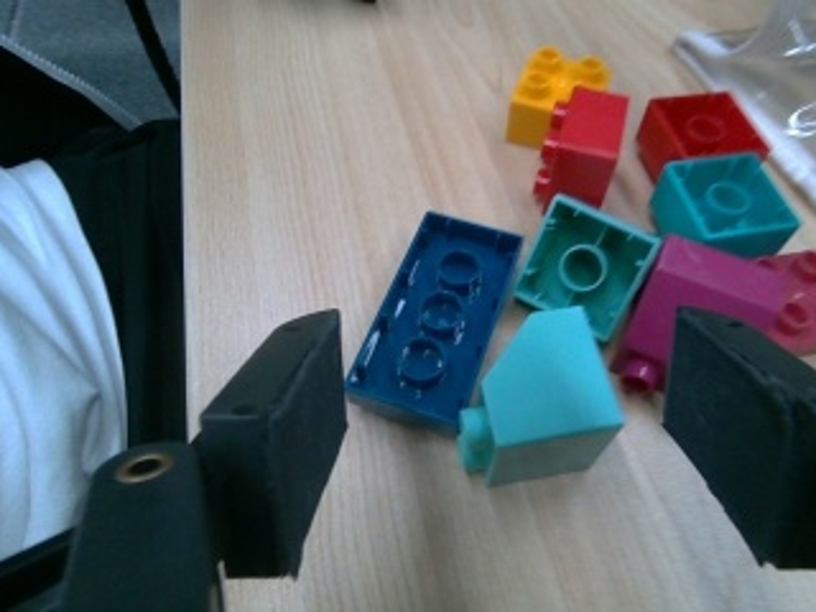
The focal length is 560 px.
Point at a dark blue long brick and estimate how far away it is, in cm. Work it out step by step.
Location: (437, 317)
Opposite edges: (383, 301), (488, 340)
Size in the image = √((488 - 383)² + (340 - 301)²) = 112 px
Real size ≈ 3.2 cm
Depth = focal length × real size / size in the image = 560 × 3.2 / 112 = 16.0 cm
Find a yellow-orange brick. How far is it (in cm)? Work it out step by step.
Location: (546, 87)
Opposite edges: (509, 122), (586, 56)
Size in the image = √((586 - 509)² + (122 - 56)²) = 101 px
Real size ≈ 3.8 cm
Depth = focal length × real size / size in the image = 560 × 3.8 / 101 = 21.1 cm
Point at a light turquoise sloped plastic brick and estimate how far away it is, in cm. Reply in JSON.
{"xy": [546, 393], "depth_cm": 12.3}
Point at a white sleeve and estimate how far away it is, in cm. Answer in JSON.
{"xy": [8, 383], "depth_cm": 17.2}
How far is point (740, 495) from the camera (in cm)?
7.9
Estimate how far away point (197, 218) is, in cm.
18.7
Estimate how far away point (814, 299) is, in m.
0.166
